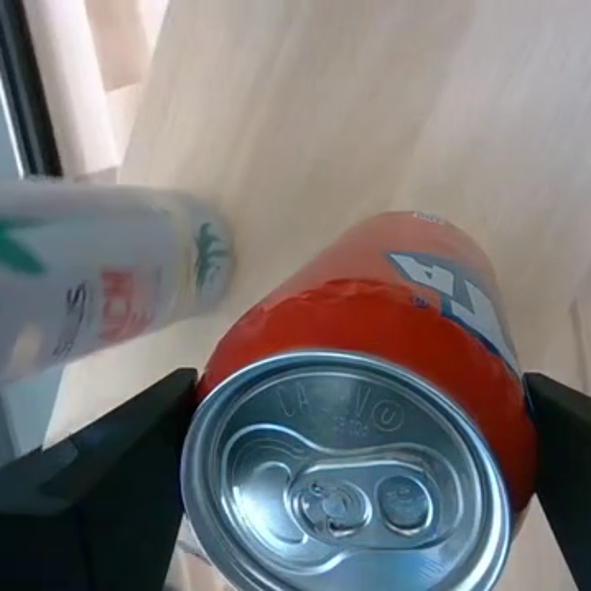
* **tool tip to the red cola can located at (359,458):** 2.5 centimeters.
